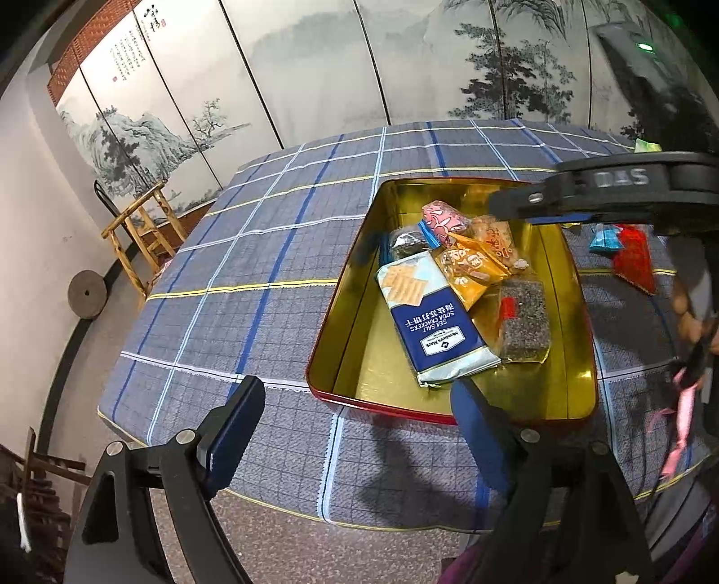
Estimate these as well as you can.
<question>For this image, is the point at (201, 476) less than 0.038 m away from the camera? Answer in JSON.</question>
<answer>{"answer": false}</answer>
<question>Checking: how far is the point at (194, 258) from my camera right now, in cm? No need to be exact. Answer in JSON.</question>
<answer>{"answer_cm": 39}</answer>
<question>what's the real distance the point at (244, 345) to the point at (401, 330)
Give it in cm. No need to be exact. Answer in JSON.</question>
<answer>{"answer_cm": 15}</answer>
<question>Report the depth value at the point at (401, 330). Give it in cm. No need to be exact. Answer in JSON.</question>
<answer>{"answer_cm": 20}</answer>
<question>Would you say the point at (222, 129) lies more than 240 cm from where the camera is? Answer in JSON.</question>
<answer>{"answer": false}</answer>
